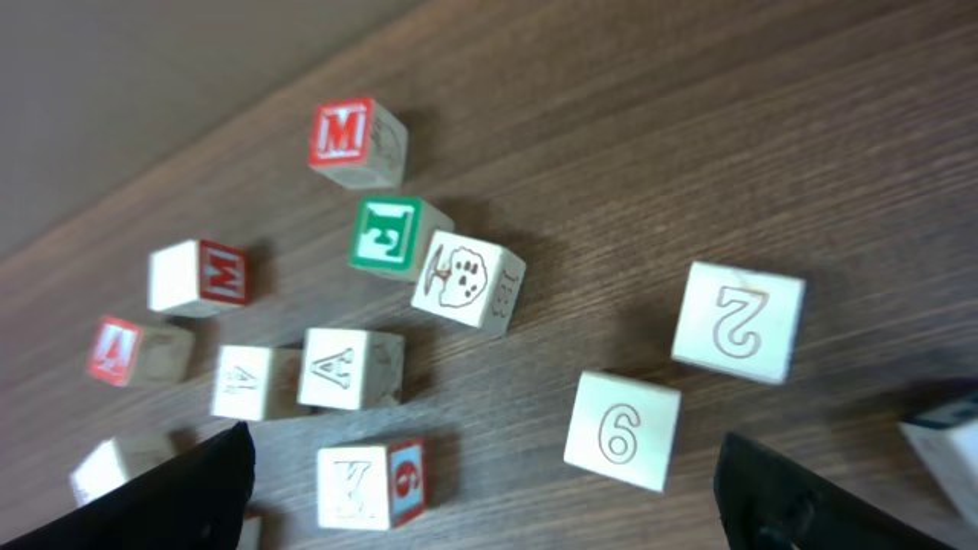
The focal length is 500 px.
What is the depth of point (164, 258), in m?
0.24
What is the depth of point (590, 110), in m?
0.21
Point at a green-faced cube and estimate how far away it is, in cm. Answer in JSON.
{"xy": [399, 222], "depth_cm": 19.8}
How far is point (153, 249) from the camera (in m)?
0.29
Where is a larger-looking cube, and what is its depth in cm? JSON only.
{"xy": [372, 474], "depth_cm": 18.0}
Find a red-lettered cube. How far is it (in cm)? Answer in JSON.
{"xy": [199, 269], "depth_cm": 23.6}
